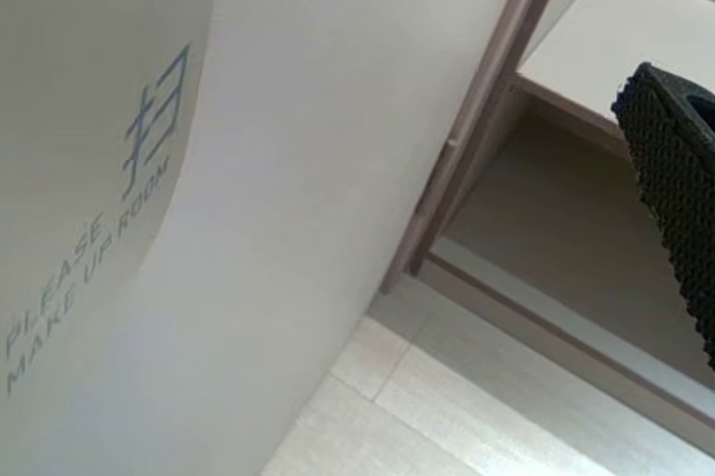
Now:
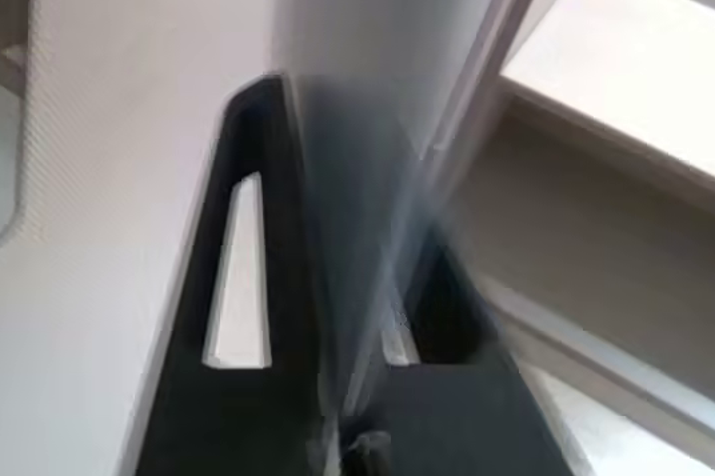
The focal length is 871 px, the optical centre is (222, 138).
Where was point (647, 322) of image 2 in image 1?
[657, 316]
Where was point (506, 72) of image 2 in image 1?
[522, 71]
